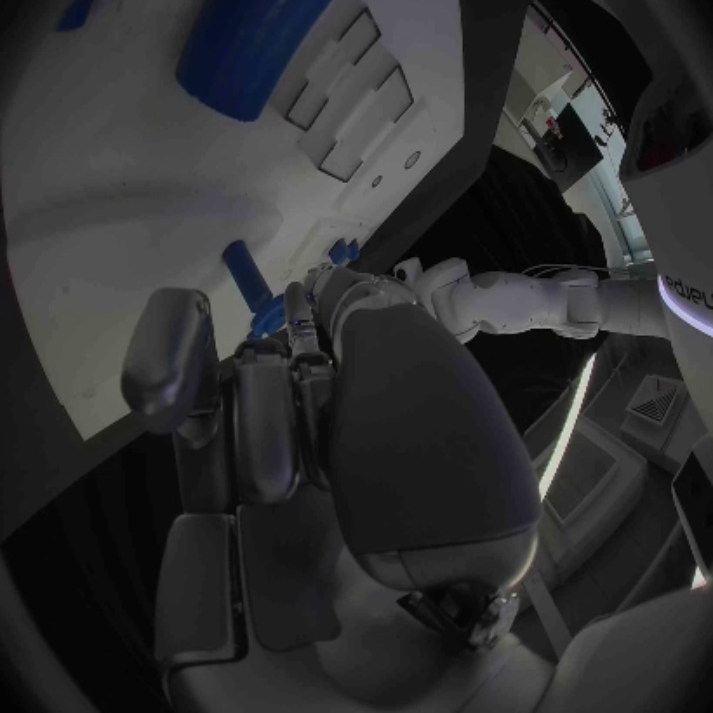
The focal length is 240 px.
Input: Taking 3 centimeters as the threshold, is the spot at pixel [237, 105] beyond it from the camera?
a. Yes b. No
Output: a.
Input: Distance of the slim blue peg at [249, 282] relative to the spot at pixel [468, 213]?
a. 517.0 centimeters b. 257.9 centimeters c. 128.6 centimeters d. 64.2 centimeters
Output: c.
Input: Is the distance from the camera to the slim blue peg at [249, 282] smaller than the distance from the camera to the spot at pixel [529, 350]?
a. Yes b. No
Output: a.
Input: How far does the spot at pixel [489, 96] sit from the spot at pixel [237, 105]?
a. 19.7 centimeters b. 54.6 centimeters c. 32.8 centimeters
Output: c.
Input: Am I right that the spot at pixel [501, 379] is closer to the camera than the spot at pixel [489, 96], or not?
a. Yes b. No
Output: b.
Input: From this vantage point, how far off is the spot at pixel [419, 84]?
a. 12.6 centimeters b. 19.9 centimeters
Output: a.
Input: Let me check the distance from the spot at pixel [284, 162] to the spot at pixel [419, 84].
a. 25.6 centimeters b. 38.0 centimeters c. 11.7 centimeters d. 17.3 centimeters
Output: c.
